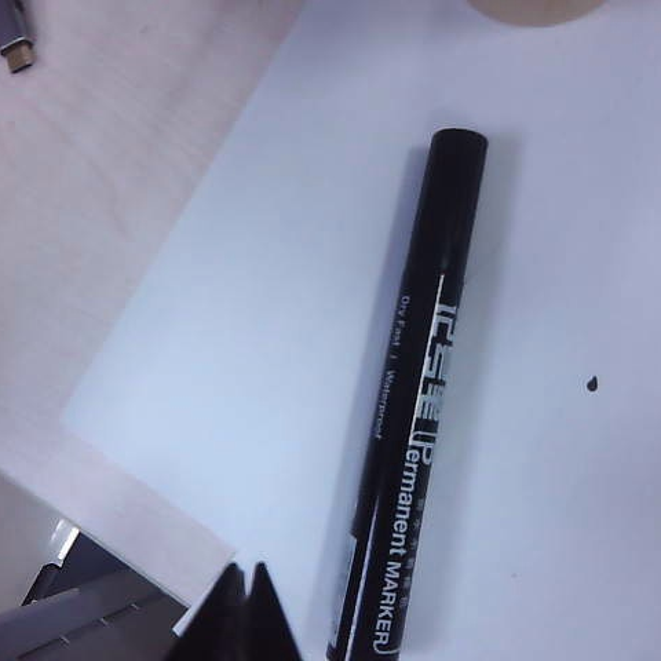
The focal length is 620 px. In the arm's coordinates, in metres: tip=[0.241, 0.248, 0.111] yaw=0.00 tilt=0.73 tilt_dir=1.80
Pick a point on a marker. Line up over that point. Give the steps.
Marker: pixel (371, 620)
Going straight down, the gripper lands at: (339, 507)
Error right in the image ≈ 0.011 m
Error up in the image ≈ -0.025 m
Image right, in the arm's axes = (cos(yaw), sin(yaw)) = (cos(0.00), sin(0.00)) = (1.000, 0.000)
Image up, in the arm's axes = (-sin(yaw), cos(yaw)) = (0.000, 1.000)
Move = error right · image right + error up · image up = 0.011 · (1.000, 0.000) + (-0.025) · (0.000, 1.000) = (0.011, -0.025) m
Target = tip + move = (0.241, 0.248) + (0.011, -0.025) = (0.252, 0.223) m
Length of the move = √(0.011² + (-0.025)²) = 0.027 m
Lined up to begin with (within 0.02 m)? 0.027 ≥ 0.02, so no
